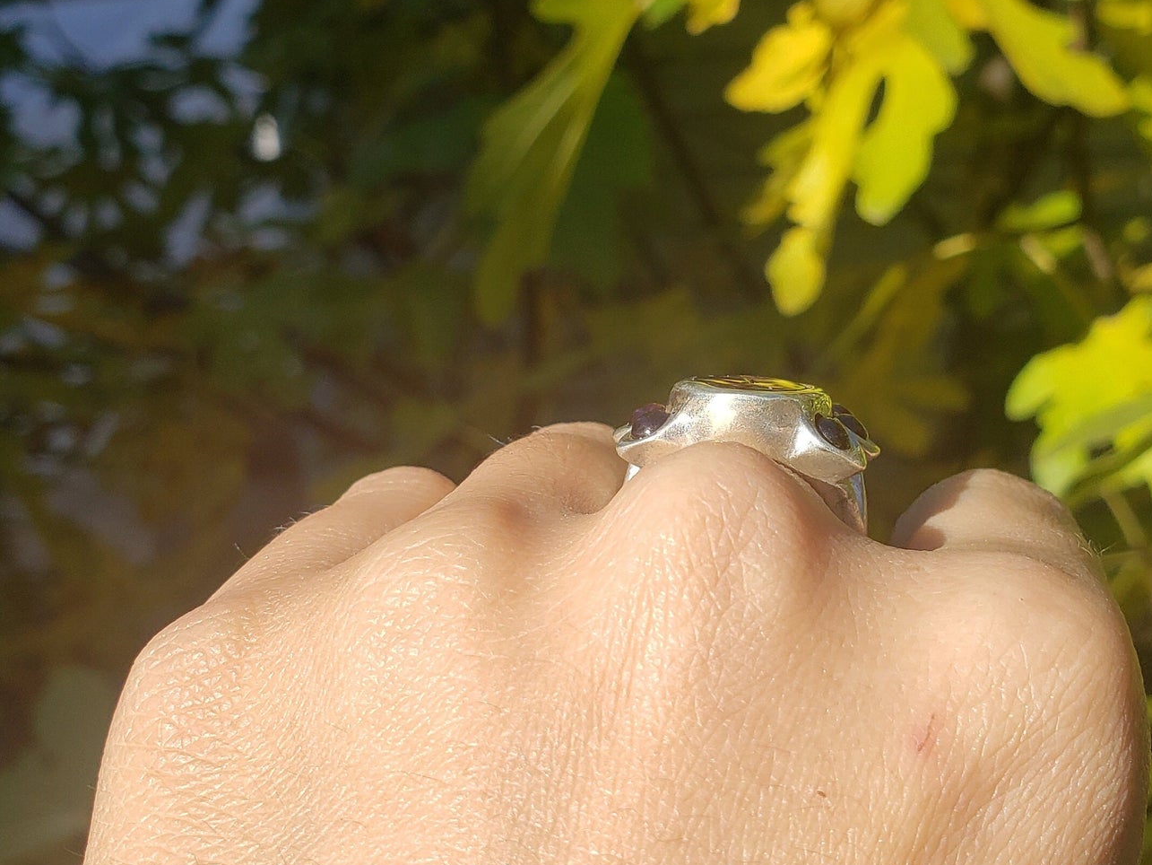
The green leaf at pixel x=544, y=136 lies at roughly 0.50 metres from the camera.
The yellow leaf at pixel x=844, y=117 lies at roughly 0.49 metres from the camera.
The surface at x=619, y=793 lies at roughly 0.31 metres from the camera.
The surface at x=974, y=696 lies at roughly 0.32 metres from the camera.
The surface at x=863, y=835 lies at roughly 0.31 metres from the camera.
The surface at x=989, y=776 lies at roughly 0.32 metres from the camera.
